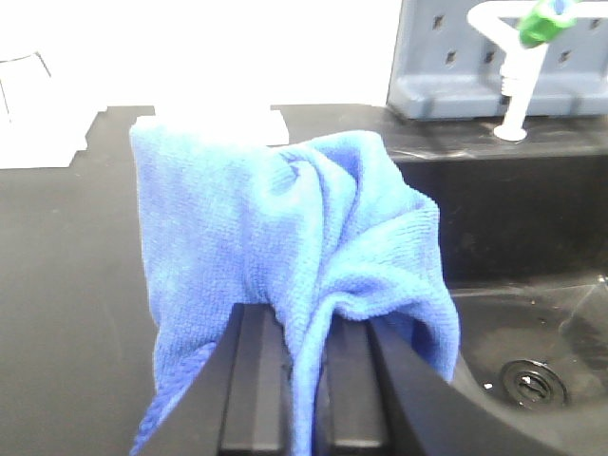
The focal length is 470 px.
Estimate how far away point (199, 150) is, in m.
0.12
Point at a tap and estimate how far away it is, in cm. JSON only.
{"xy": [519, 67], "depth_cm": 50.4}
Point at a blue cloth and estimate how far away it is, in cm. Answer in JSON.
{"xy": [276, 237], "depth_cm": 11.1}
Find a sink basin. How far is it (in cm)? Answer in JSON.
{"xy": [532, 361], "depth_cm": 72.5}
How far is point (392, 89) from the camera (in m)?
0.80
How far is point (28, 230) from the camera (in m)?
0.49
